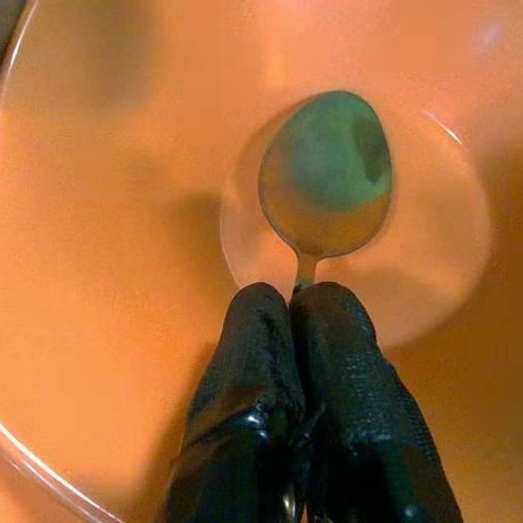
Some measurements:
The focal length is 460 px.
the metal spoon - width (centimeters) = 4.3
